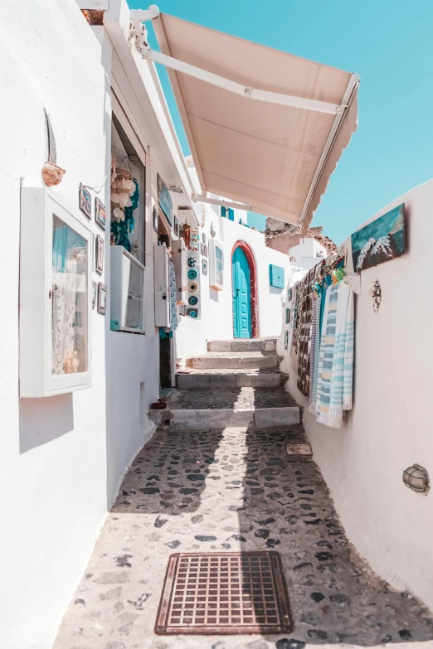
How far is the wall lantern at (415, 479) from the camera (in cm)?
199.3
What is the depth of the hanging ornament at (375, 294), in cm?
256.4
